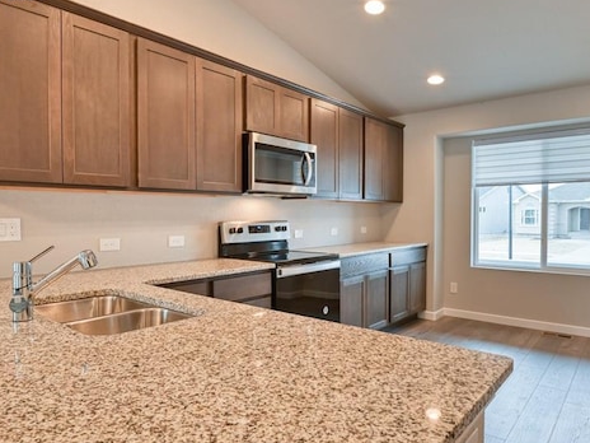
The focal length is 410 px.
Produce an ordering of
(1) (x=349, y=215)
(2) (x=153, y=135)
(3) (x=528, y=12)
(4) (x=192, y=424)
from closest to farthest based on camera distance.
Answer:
(4) (x=192, y=424), (2) (x=153, y=135), (3) (x=528, y=12), (1) (x=349, y=215)

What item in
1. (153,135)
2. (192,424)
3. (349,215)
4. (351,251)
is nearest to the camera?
(192,424)

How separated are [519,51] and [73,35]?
324 centimetres

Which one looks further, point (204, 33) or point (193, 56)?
point (204, 33)

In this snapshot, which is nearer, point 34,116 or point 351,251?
point 34,116

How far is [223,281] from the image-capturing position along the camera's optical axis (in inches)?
98.9

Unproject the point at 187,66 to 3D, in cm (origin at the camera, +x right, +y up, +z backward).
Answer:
(-69, 99, -264)

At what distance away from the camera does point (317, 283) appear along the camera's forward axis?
10.5 feet

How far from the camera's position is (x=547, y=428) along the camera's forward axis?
2.35 meters

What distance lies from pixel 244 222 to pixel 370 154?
5.66ft

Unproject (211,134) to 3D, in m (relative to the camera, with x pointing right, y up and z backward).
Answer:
(-0.56, 0.59, -2.80)

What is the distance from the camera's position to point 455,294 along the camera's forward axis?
15.9 feet

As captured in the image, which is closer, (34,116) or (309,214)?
(34,116)

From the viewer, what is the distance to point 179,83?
260 centimetres

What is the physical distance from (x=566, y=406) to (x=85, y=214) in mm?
3244

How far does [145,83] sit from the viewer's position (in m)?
2.42

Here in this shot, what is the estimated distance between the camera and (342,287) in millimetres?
3531

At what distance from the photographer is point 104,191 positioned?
240 centimetres

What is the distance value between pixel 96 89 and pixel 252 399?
81.5 inches

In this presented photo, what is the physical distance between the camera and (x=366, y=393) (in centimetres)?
75

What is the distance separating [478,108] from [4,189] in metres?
4.23

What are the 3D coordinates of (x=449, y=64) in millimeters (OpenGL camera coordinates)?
(1380, 1402, -3694)

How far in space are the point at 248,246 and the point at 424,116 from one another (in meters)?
2.71
